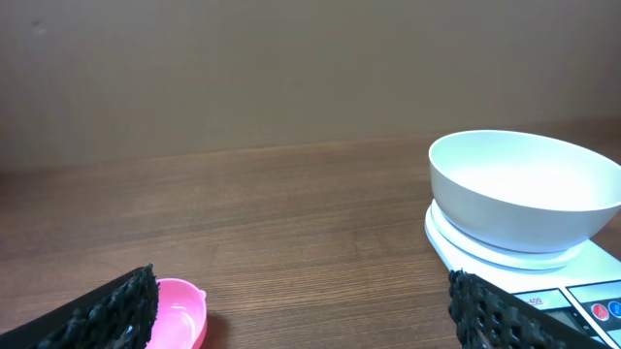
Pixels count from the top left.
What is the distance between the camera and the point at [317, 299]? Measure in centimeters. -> 29.9 centimeters.
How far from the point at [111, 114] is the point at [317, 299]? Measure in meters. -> 0.506 meters.
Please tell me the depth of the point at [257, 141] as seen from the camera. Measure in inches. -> 24.3 inches.
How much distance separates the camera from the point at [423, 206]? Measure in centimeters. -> 42.2 centimeters.
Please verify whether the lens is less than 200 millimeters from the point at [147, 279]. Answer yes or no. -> Yes.
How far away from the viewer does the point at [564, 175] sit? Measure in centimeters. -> 33.4 centimeters.
